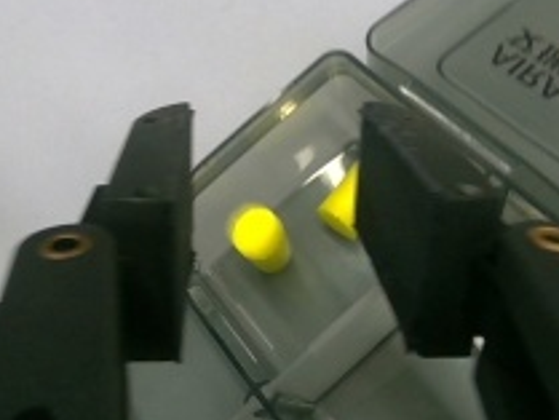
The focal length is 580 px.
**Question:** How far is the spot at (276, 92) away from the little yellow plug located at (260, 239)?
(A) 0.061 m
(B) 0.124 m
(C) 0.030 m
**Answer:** A

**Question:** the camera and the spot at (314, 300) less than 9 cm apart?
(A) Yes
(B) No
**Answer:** B

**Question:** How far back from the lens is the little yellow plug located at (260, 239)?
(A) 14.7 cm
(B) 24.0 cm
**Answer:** A

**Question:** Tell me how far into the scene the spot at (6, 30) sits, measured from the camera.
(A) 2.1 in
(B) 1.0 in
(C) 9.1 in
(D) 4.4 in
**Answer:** C

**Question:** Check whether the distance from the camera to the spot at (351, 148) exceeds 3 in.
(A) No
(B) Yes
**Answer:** B

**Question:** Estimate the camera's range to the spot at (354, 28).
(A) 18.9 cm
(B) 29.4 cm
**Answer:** A

